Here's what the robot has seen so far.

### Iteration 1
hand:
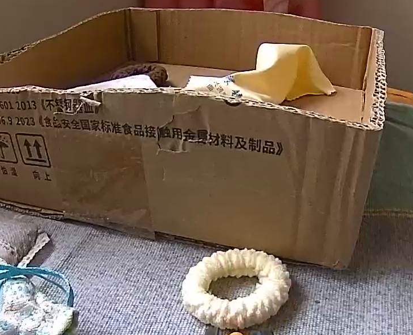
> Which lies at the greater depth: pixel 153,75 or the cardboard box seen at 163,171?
pixel 153,75
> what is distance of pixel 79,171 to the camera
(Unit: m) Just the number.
0.209

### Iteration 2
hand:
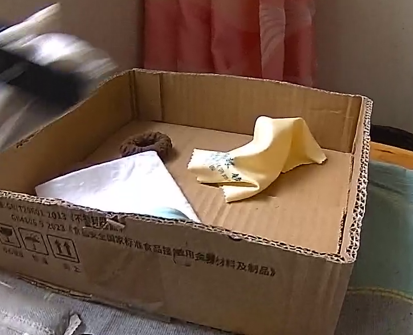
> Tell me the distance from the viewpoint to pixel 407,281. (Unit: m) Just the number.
0.276
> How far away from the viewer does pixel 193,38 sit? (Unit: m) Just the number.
0.863
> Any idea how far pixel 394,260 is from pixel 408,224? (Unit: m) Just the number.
0.054
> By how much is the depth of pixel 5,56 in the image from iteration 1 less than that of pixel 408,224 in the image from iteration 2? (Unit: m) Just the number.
0.050
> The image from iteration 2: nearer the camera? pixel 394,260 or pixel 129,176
pixel 394,260

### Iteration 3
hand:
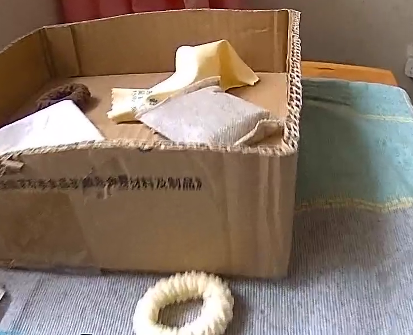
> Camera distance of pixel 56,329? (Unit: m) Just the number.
0.195
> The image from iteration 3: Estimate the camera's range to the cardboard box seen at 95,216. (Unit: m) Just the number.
0.191
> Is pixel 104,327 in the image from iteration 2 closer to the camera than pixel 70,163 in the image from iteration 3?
nope
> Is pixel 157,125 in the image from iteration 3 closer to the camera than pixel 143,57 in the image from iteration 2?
yep
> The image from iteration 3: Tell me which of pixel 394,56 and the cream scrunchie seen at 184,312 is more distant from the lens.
pixel 394,56
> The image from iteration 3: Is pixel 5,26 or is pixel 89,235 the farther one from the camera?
pixel 5,26
